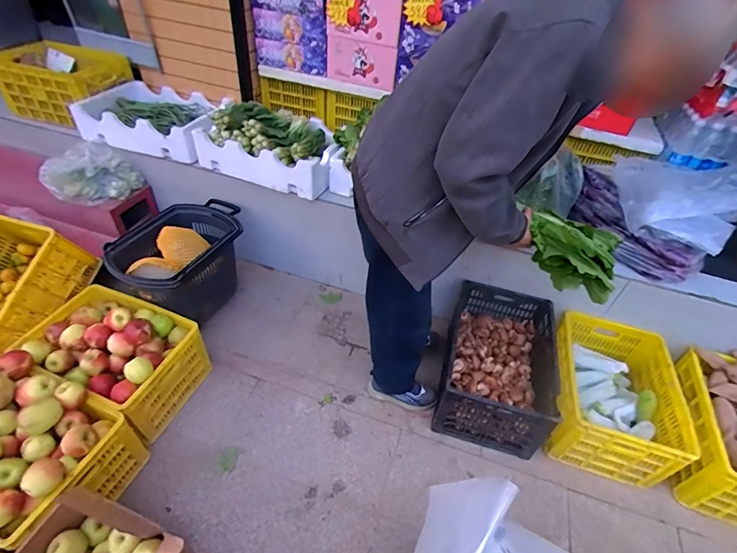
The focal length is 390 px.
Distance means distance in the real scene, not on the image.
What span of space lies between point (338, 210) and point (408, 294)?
82.4cm

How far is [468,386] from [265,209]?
1.21 meters

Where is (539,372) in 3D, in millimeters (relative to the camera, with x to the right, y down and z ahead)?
(655, 369, 1498)

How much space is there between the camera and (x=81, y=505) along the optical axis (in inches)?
40.46

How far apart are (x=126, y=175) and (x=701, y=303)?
2.44 metres

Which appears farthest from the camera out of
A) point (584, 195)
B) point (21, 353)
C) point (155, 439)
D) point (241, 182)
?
point (241, 182)

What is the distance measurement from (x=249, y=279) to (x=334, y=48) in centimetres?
115.1

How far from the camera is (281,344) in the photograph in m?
1.76

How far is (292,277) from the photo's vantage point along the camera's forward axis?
202.6 centimetres

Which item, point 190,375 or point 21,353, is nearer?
point 21,353

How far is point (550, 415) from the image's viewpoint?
1.25 m

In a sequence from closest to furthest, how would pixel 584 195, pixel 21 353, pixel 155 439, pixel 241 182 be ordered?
pixel 21 353 → pixel 155 439 → pixel 584 195 → pixel 241 182

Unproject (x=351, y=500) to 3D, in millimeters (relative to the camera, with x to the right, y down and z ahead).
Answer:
(-56, 739, 1289)

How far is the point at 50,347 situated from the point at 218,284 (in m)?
0.62

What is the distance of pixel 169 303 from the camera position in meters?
1.52

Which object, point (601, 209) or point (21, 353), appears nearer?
point (21, 353)

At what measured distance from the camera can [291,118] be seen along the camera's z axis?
188.0cm

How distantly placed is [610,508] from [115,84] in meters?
2.79

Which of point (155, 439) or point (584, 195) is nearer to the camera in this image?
point (155, 439)

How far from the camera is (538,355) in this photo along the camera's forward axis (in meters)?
1.56

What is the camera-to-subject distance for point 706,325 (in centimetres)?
143.9

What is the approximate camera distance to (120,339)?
4.477ft

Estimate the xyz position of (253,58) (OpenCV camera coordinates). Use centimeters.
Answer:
(-55.6, -105.4, 189.0)
